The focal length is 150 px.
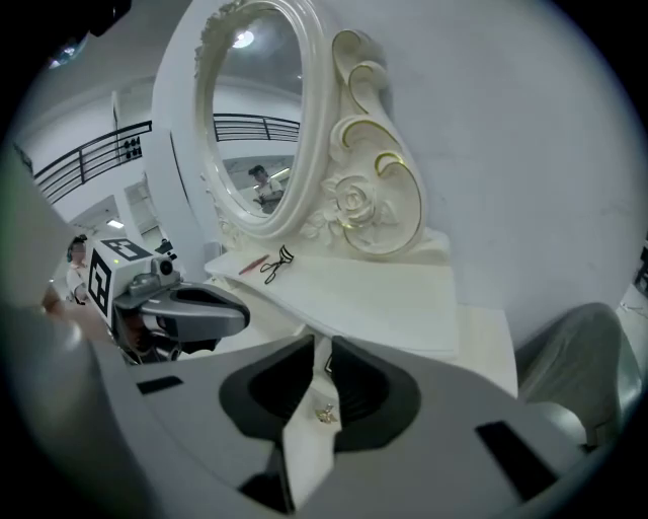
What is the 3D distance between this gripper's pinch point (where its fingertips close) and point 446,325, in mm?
115

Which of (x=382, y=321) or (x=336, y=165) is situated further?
(x=336, y=165)

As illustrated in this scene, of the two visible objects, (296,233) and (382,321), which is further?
(296,233)

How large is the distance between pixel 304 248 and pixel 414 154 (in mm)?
252

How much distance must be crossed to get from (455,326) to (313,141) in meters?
0.27

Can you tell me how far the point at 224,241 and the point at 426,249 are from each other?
67.6 centimetres

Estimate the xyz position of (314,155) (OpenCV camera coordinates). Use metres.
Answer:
(-0.016, -0.146, 0.189)

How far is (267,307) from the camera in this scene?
34.8cm

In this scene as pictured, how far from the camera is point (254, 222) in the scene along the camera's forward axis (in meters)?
0.37

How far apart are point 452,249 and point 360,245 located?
0.13 metres

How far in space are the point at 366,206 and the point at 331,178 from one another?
0.233 ft

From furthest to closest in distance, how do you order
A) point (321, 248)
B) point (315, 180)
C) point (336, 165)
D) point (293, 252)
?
point (293, 252) → point (321, 248) → point (315, 180) → point (336, 165)

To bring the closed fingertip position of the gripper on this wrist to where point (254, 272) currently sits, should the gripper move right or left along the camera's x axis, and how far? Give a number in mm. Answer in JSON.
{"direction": "left", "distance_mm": 152}

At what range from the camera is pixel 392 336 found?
0.400 ft

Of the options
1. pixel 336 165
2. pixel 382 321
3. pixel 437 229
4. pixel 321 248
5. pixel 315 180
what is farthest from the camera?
pixel 321 248

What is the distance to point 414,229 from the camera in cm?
17.3

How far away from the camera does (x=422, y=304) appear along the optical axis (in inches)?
5.54

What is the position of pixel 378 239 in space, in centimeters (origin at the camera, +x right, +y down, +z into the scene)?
(7.5, -2.9, 21.2)

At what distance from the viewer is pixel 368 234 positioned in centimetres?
21.6

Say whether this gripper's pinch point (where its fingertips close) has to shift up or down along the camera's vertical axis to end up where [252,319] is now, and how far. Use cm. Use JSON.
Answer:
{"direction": "down", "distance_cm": 8.5}

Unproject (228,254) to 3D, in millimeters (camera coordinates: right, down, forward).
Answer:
(-386, -20, 546)

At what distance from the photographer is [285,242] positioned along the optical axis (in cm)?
34.5

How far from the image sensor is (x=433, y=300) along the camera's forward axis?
14.0 cm

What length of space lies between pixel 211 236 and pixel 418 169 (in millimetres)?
1151

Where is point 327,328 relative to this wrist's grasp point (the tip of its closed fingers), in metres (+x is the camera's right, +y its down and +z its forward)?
(0.009, 0.018, 0.044)

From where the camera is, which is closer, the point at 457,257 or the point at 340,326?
the point at 340,326

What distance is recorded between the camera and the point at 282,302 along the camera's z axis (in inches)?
8.10
